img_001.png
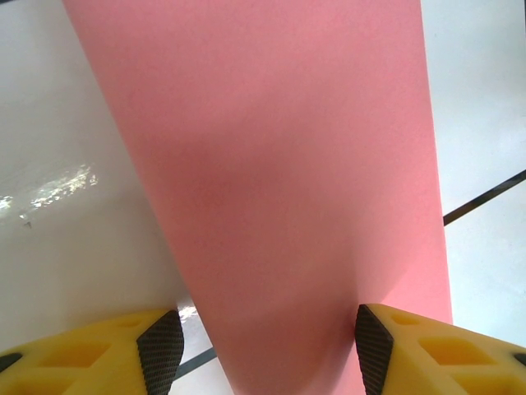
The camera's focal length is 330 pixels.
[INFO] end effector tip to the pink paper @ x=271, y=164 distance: 44 millimeters
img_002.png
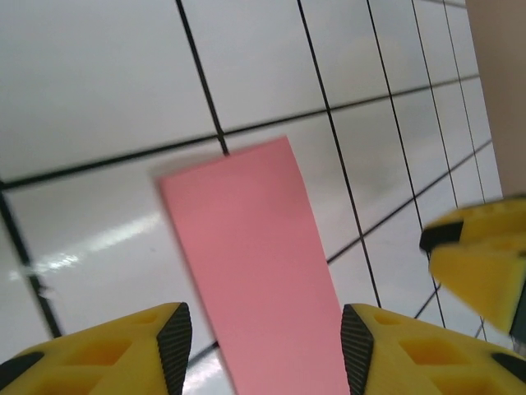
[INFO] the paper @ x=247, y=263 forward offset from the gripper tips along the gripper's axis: 77 millimeters
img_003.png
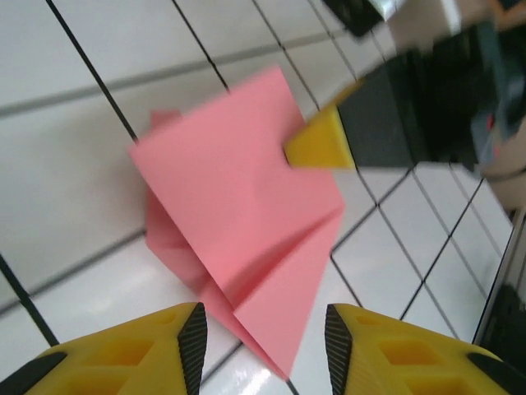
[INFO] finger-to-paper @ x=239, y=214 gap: 97 millimeters
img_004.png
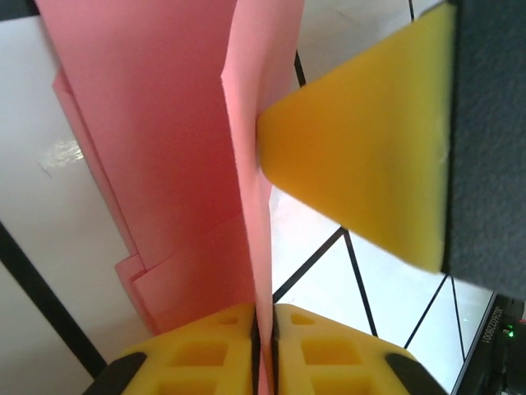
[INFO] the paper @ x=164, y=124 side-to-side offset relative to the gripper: 27 millimeters to the left
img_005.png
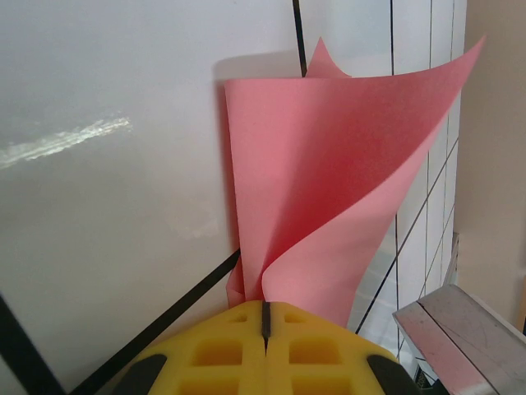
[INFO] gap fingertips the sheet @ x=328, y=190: 43 millimeters
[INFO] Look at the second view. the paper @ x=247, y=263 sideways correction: 10 millimeters to the left
